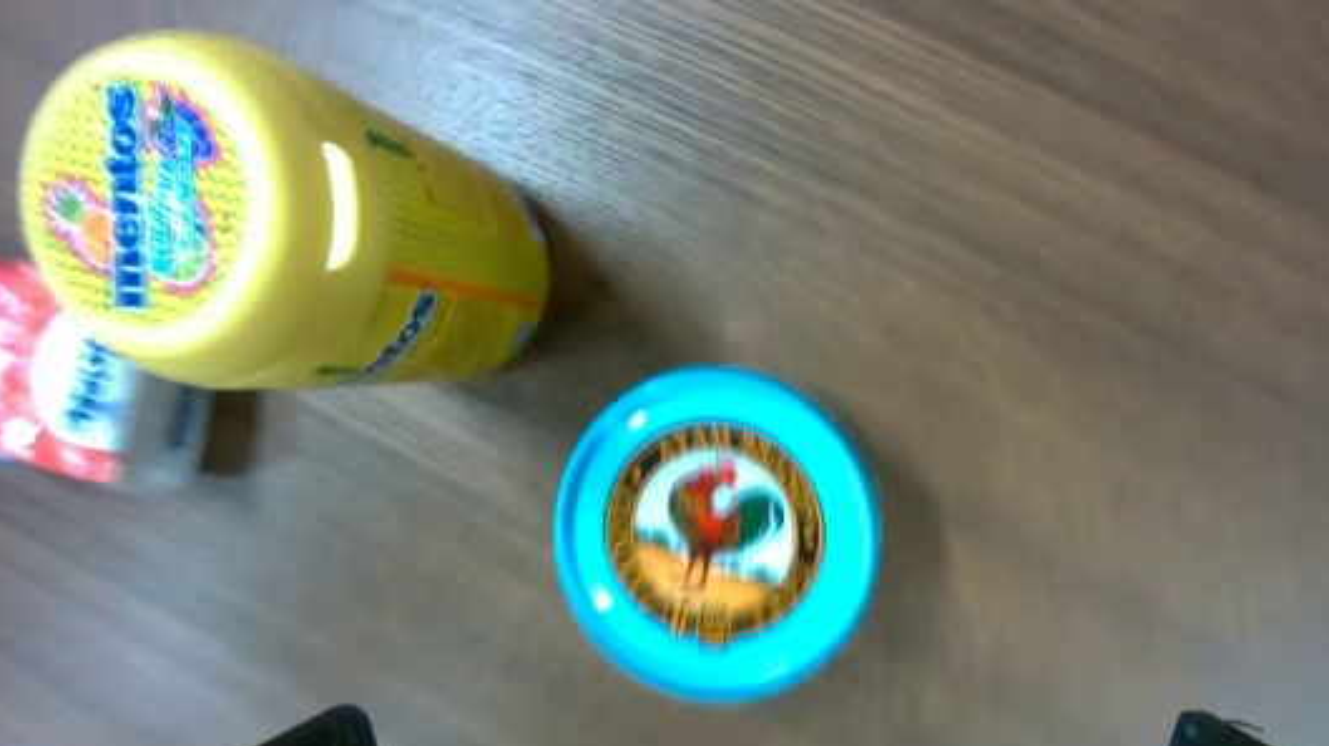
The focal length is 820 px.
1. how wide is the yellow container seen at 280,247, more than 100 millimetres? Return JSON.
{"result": false}
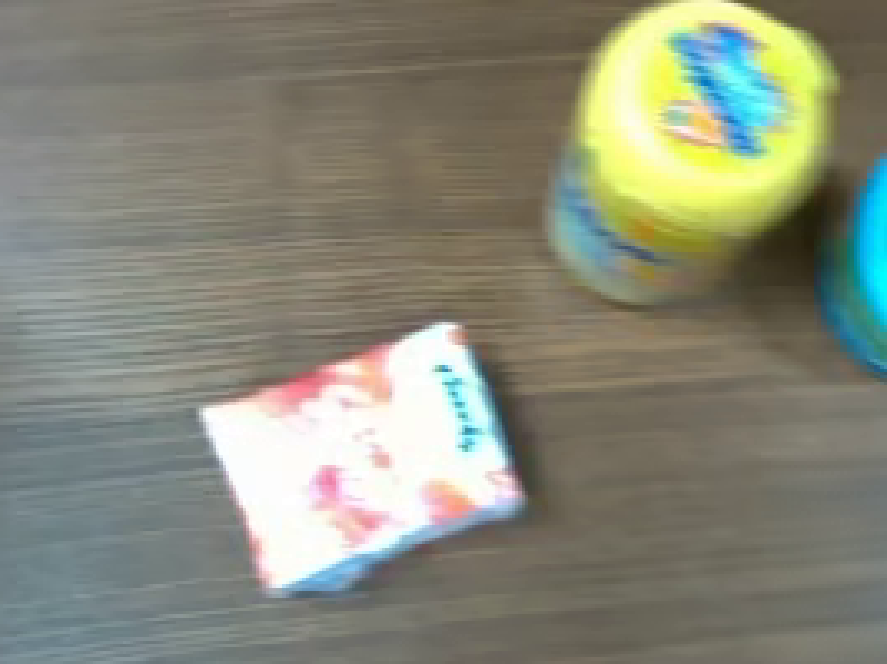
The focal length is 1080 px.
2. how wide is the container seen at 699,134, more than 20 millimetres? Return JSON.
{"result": true}
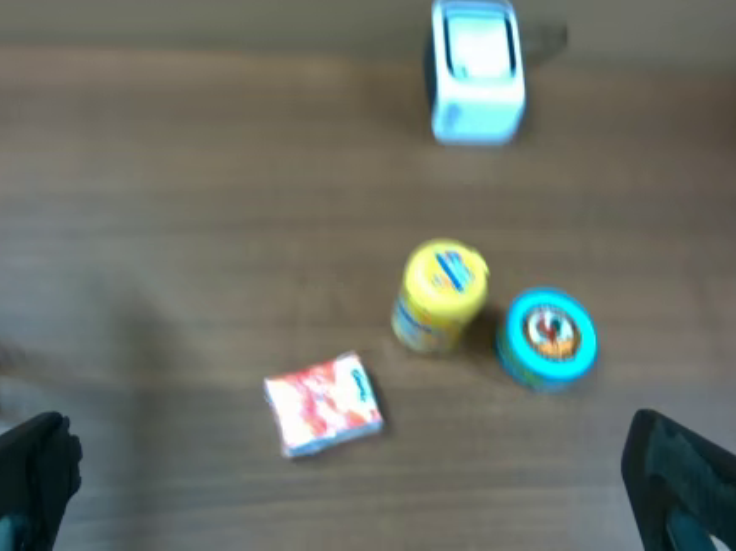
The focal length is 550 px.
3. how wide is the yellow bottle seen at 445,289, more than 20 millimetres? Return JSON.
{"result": true}
